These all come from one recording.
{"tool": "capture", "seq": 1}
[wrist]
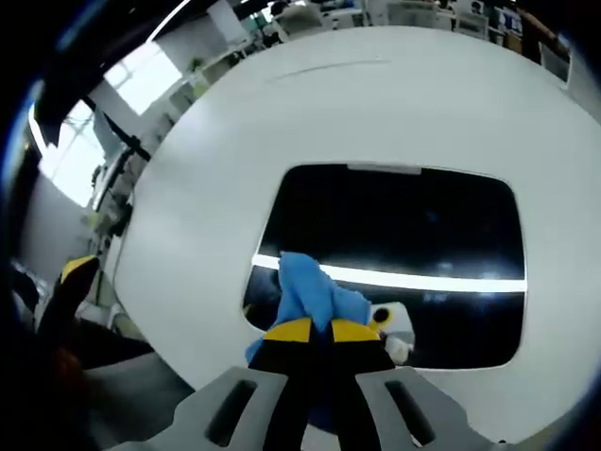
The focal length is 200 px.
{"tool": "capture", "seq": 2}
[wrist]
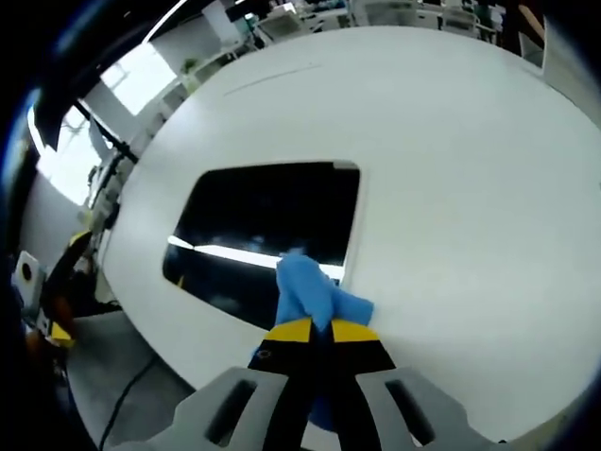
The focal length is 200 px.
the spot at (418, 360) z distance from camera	9 centimeters
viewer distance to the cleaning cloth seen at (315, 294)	11 centimeters
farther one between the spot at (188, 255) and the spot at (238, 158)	the spot at (238, 158)
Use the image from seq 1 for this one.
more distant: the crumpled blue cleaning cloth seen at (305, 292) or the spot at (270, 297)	the spot at (270, 297)
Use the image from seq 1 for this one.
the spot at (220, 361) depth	14 centimeters
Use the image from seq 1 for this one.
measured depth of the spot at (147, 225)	31 centimeters
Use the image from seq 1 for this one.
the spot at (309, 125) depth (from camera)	23 centimeters
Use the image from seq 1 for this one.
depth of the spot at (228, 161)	27 centimeters
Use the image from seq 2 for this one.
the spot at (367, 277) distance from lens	13 centimeters
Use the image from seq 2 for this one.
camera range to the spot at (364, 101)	22 centimeters
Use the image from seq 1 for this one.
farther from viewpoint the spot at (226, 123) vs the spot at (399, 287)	the spot at (226, 123)
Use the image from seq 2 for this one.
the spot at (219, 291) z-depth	17 centimeters
